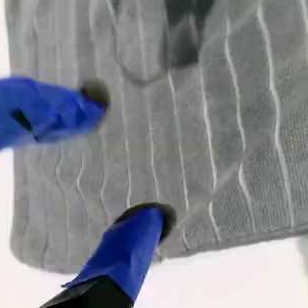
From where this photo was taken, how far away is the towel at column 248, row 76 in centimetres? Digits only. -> 27.4
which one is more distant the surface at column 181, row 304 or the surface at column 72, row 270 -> surface at column 72, row 270
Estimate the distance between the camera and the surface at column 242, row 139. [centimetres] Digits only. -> 27.2
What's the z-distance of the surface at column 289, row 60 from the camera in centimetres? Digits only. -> 25.7
